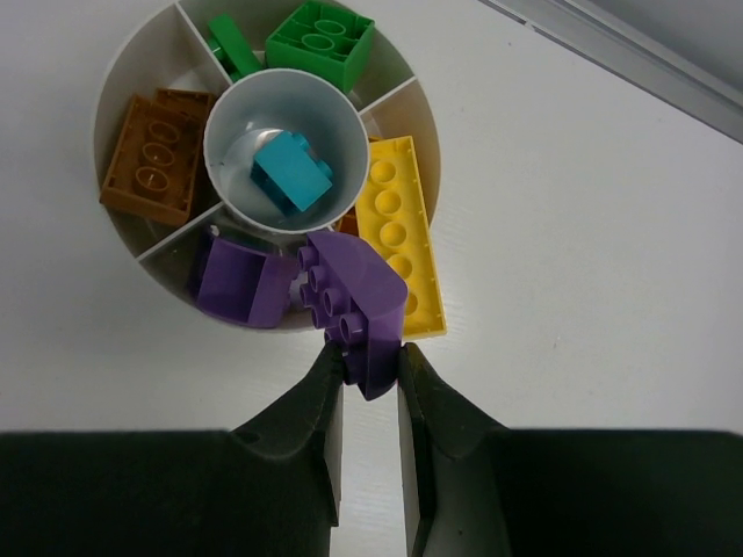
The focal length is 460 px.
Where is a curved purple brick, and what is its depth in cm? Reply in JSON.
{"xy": [360, 304], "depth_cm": 13.1}
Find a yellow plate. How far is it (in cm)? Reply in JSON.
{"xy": [401, 226], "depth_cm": 20.9}
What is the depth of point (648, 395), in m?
0.397
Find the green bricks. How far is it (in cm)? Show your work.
Pixel: (319, 35)
Edges: (277, 26), (367, 58)
Apparent size = sqrt((367 - 277)^2 + (58 - 26)^2) = 96 px
Physical size ≈ 4.0 cm
Distance = focal length * physical size / apparent size = 460 * 4.0 / 96 = 19.2 cm
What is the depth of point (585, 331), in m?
0.369
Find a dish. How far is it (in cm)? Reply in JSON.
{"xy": [401, 110], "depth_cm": 21.6}
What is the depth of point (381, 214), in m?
0.209
